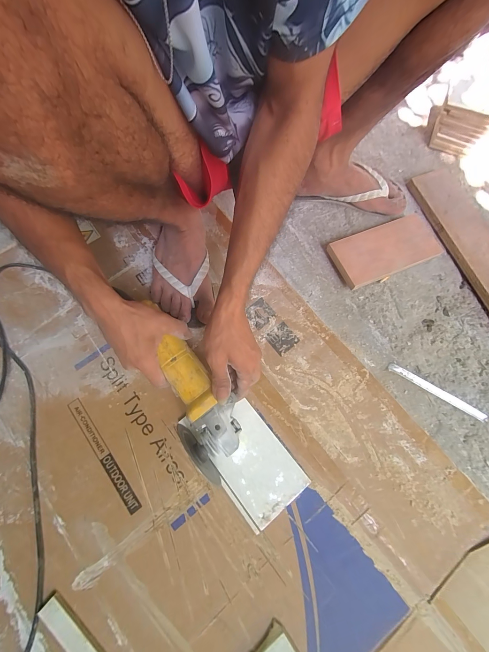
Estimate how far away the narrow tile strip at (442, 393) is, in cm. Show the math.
Edge pixels: (389, 364), (487, 420)
Real span ~ 20.3 cm
Span in the image = sqrt((487 - 389)**2 + (420 - 364)**2) = 113 px
Focal length ~ 270 px
Depth = focal length * real span / span in the image = 270 * 20.3 / 113 = 48.5 cm
